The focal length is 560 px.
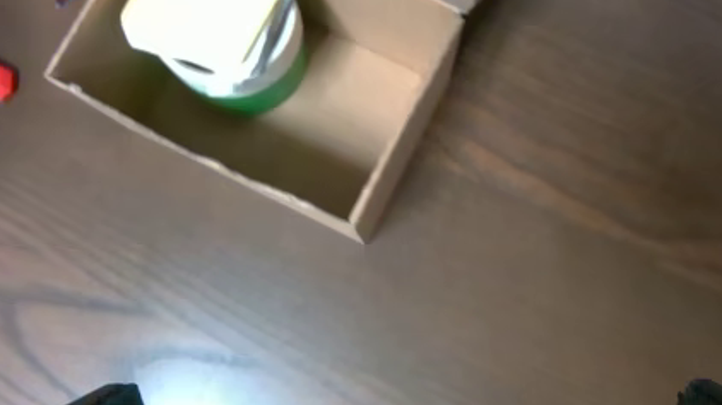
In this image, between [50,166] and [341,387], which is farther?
[50,166]

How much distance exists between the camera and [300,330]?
1.254 ft

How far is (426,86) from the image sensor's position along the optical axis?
307mm

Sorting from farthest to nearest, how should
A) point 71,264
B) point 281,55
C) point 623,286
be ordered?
point 71,264 → point 623,286 → point 281,55

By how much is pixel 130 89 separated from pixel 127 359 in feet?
0.597

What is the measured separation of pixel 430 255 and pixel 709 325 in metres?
0.200

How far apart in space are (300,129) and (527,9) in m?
0.191

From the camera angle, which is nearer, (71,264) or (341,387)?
(341,387)

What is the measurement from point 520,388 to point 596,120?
0.198 m

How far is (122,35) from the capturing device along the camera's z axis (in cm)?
35.0

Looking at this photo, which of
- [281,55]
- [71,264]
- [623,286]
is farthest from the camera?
[71,264]

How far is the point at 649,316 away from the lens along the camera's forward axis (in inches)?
14.43

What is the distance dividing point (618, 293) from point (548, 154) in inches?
4.29

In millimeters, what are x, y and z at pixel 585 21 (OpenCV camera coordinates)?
(168, -135, 405)

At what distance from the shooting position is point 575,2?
0.408m

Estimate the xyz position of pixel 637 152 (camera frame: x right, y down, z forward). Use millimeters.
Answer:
(200, -36, 386)

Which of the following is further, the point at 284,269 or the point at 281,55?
the point at 284,269

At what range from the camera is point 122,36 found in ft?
1.150

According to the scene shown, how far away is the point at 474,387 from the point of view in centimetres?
36.8

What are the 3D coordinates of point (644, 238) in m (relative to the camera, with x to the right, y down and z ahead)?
(0.200, 0.025, 0.376)

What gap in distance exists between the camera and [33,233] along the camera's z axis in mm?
407

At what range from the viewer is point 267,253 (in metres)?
0.393

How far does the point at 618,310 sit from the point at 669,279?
0.141 ft
